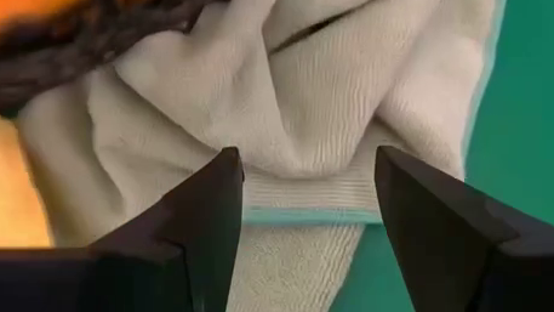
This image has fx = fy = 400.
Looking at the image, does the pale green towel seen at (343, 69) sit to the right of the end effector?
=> Yes
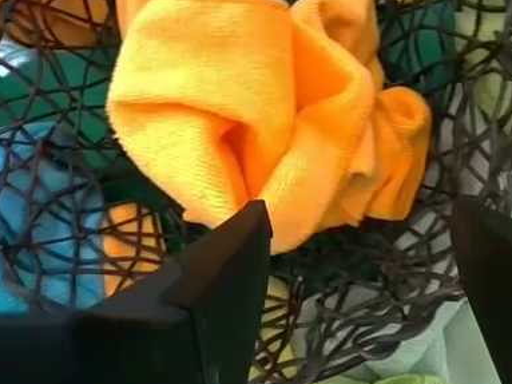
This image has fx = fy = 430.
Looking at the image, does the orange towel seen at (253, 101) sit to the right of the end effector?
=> No
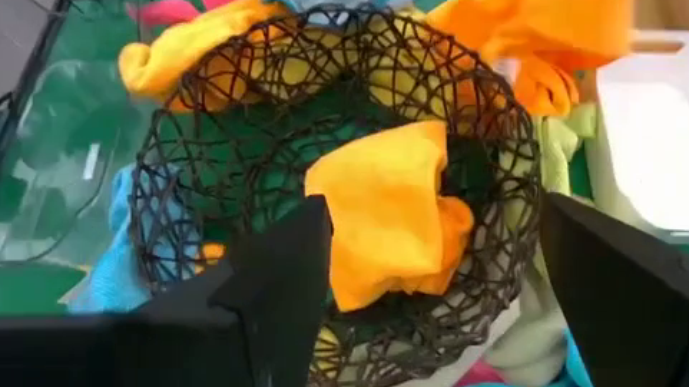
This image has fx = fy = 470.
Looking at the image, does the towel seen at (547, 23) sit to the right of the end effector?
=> Yes
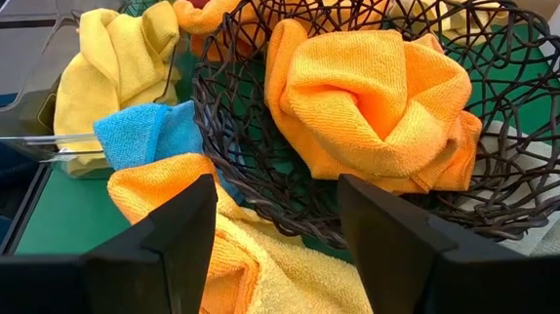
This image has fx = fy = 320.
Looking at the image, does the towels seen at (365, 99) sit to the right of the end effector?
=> Yes
